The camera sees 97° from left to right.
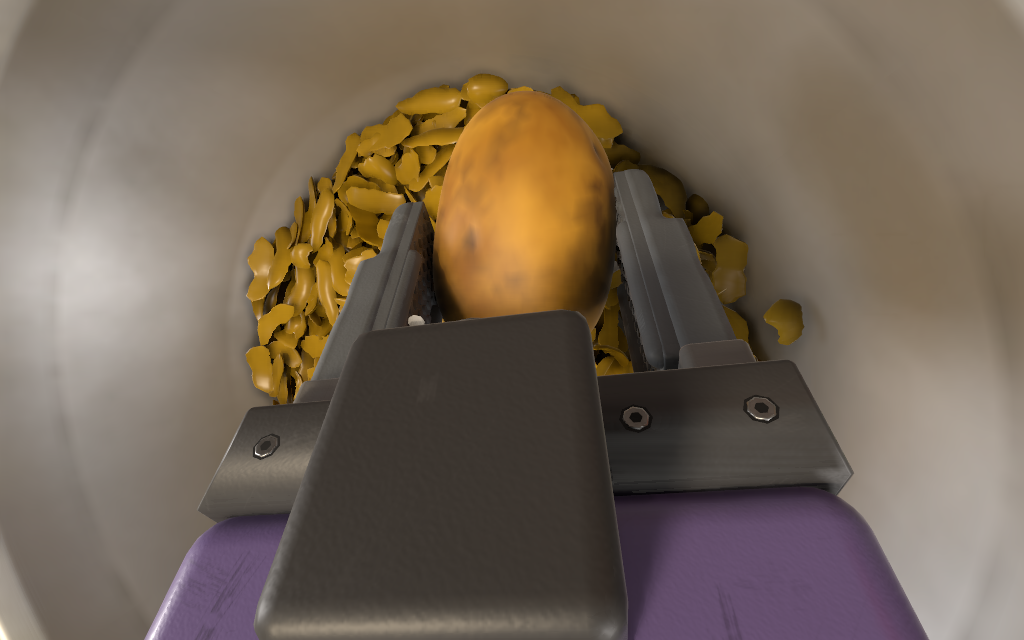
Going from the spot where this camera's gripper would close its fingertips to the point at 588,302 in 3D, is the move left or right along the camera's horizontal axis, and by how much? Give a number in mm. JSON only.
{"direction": "right", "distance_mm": 18}

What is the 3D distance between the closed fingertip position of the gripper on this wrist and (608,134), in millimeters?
119

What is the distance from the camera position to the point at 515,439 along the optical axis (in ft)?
0.147

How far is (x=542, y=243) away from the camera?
12.1cm

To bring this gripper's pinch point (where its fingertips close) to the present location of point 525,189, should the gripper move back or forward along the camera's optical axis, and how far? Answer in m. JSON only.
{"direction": "back", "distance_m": 0.033}

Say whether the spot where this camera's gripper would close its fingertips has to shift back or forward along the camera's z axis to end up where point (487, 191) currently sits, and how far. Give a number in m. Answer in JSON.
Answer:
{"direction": "back", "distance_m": 0.031}

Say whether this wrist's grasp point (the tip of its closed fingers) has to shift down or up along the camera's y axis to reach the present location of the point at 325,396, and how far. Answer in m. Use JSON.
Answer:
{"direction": "down", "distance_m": 0.049}

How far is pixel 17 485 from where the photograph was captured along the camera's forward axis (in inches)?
8.96

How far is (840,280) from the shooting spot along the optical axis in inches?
7.09

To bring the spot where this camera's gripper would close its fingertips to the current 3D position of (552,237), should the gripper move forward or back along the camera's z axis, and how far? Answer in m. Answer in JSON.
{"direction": "back", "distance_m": 0.033}

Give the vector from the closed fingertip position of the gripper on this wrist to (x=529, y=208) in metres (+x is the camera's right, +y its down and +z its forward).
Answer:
(0.001, 0.003, -0.034)

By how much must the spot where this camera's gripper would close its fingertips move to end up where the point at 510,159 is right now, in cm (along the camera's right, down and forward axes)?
(-0.4, -1.0, -3.2)

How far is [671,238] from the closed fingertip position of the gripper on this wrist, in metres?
0.057

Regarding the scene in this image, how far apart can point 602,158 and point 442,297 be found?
0.064 metres

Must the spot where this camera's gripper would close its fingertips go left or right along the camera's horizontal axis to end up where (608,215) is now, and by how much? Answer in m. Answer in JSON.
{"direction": "right", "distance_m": 0.024}

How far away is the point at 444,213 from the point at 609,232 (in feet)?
0.159

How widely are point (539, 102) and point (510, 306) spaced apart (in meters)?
0.058

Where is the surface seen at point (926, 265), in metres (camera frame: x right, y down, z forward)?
(0.128, -0.017, 0.141)

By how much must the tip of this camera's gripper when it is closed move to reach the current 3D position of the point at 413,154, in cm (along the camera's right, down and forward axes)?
(-6.2, -6.6, 11.7)

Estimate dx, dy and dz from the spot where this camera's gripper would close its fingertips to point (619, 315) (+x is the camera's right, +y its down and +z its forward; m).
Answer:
(0.062, 0.030, 0.120)
